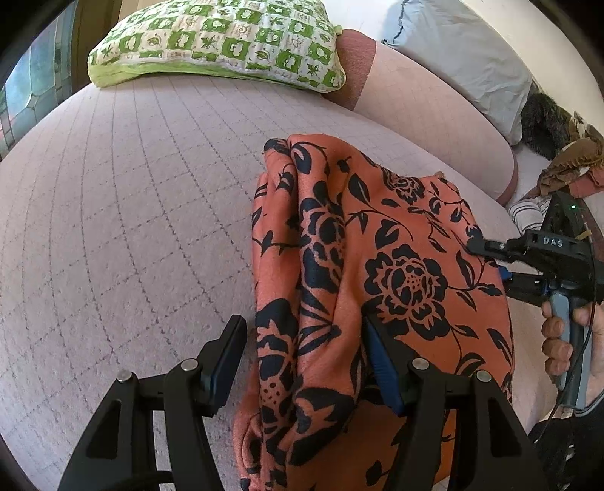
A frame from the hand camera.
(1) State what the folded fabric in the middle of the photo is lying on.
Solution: The folded fabric is lying on a pale quilted bedspread.
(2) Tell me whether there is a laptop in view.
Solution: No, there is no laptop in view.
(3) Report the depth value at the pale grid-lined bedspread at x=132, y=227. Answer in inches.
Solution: Around 5.2 inches.
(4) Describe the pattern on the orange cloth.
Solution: black flowers and leaves
